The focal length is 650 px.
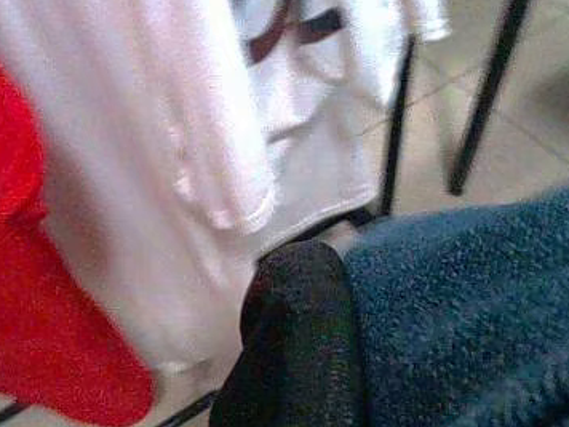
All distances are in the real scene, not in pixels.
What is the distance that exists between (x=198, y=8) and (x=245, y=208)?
0.146 metres

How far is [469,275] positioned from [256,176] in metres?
0.367

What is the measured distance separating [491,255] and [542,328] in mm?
14

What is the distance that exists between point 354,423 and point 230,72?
338mm

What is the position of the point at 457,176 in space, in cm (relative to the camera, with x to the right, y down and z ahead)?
(26.8, -5.7, 100.5)

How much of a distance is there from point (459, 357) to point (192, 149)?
381mm

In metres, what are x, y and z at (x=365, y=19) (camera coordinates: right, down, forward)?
(0.056, -0.135, 0.454)

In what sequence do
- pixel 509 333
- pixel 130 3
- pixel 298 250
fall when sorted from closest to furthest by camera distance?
pixel 509 333 < pixel 298 250 < pixel 130 3

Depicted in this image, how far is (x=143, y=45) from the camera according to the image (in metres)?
0.379

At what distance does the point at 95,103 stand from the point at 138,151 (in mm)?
46

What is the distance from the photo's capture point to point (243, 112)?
0.402 m

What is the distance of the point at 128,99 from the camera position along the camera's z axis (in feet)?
1.353

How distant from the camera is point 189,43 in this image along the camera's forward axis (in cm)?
37.1

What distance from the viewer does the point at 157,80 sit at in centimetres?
39.7

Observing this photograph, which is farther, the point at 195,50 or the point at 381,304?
the point at 195,50

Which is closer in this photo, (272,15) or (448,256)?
(448,256)

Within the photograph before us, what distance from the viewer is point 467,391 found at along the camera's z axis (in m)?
0.063

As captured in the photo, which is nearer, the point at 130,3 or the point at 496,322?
the point at 496,322

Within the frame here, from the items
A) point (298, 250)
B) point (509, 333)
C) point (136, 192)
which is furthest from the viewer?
point (136, 192)

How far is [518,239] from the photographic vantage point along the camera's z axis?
74 mm

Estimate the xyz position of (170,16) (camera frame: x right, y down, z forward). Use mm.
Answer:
(-63, -109, 362)

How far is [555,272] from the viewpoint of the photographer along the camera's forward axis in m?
0.067

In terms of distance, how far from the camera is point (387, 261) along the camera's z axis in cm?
8.5
